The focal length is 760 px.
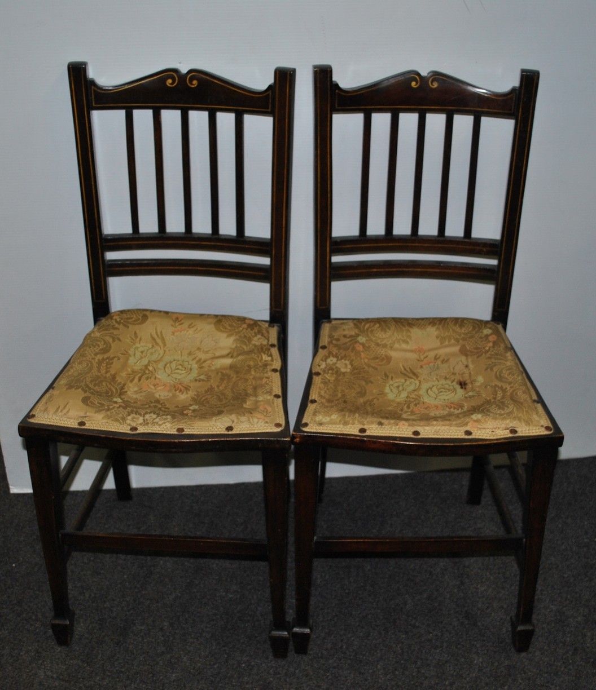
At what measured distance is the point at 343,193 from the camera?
1567 millimetres

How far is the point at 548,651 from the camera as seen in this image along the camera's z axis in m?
1.47

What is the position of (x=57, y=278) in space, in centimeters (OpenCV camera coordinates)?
(-52, -14, 164)

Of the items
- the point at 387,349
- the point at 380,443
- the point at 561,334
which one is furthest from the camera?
the point at 561,334

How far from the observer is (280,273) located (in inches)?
58.8

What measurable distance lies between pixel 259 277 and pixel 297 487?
0.44 m

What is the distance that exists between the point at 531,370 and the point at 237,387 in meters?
0.81

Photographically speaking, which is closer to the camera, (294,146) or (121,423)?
(121,423)

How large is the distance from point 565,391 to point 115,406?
3.69 ft

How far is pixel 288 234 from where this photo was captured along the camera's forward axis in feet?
4.84

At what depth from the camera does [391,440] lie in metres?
1.25

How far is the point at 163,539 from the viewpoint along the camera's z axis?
137 centimetres

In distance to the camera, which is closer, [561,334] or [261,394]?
[261,394]

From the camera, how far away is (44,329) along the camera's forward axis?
5.54ft

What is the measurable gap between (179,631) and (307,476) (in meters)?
0.47

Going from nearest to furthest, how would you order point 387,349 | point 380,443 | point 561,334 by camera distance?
1. point 380,443
2. point 387,349
3. point 561,334

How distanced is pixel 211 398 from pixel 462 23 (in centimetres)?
86

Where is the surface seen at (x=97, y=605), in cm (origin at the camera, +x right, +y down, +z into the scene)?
(-41, 54, 156)

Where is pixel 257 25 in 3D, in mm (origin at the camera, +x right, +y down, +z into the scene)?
(-76, -605, 1432)

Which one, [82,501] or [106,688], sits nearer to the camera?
[106,688]

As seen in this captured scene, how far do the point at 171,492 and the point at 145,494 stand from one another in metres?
0.06

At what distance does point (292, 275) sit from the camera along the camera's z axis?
166cm

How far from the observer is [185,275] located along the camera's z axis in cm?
160
